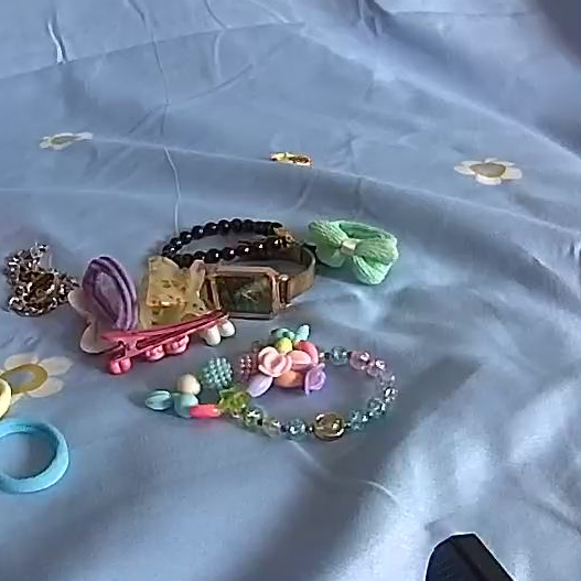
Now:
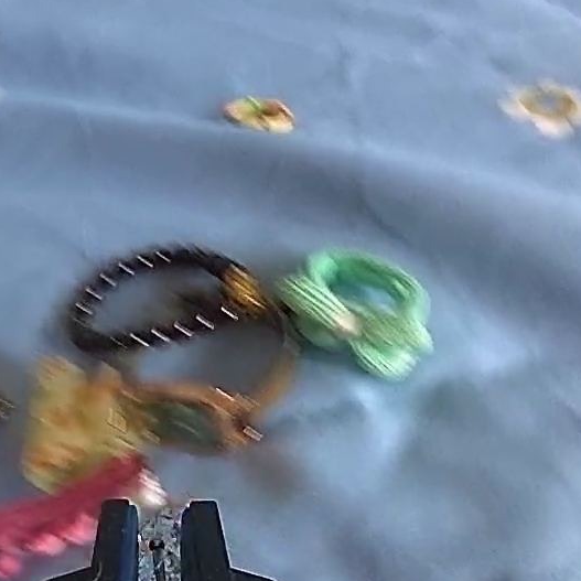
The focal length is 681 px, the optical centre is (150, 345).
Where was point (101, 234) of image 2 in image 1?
[185, 215]
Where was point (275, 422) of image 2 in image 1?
[301, 302]
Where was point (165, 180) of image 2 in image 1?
[227, 189]
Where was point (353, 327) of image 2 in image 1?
[354, 248]
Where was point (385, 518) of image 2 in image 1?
[372, 339]
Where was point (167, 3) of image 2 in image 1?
[224, 92]
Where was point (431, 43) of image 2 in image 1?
[412, 134]
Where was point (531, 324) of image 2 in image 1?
[461, 264]
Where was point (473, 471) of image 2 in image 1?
[424, 322]
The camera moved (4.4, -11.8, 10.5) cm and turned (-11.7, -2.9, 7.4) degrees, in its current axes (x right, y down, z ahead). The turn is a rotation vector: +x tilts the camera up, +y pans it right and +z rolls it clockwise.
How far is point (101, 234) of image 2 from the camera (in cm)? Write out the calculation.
In image 1: (185, 215)
Lens distortion: small
Corrected for the turn = (185, 215) rotated by (11.7, 2.9, -7.4) degrees = (195, 56)
Shift in y = 56 - 234 = -178 px
Pixels from centre = 56 - 345 = -289 px
Depth = (focal length * move down - pixels from centre * move ahead) / shift = (681 * (-11.8) - (-289) * 10.5) / (-178) = (-8035.8 - (-3034.5)) / (-178) = -5001.3 / (-178) = 28.1 cm
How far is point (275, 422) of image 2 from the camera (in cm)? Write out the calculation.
In image 1: (301, 302)
Lens distortion: small
Corrected for the turn = (301, 302) rotated by (11.7, 2.9, -7.4) degrees = (328, 135)
Shift in y = 135 - 422 = -287 px
Pixels from centre = 135 - 345 = -210 px
Depth = (focal length * move down - pixels from centre * move ahead) / shift = (681 * (-11.8) - (-210) * 10.5) / (-287) = (-8035.8 - (-2205)) / (-287) = -5830.8 / (-287) = 20.3 cm
